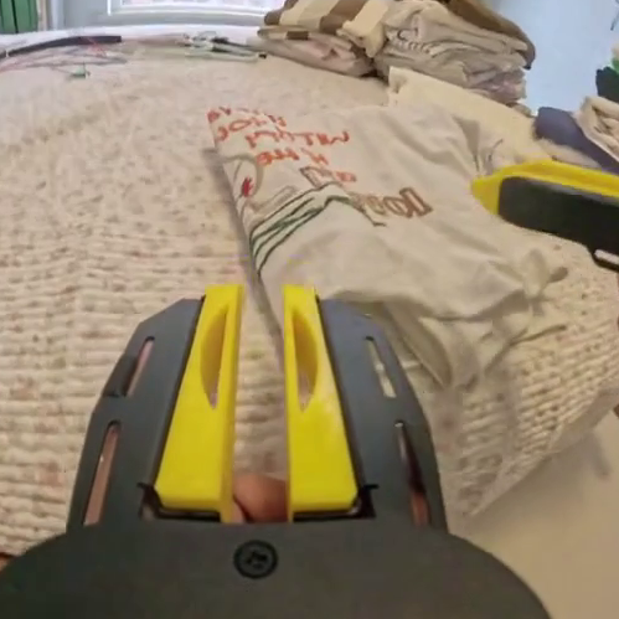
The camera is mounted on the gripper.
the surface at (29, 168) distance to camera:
32 cm
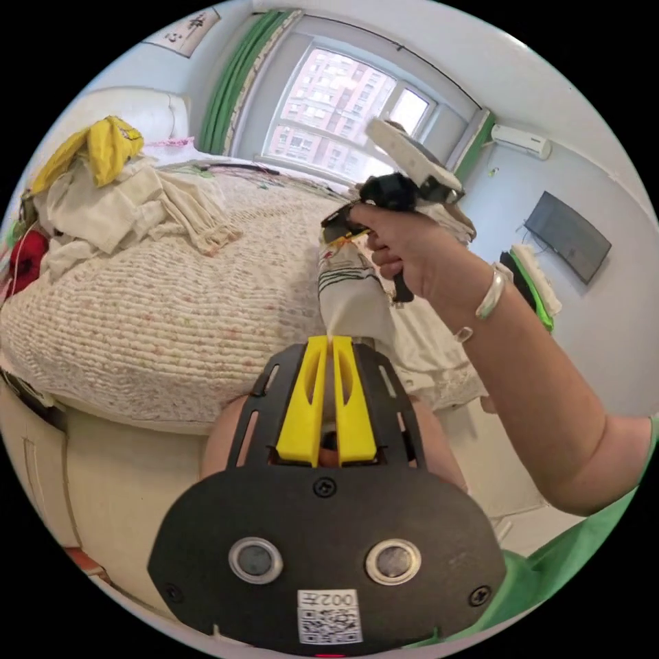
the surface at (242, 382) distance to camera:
23 cm
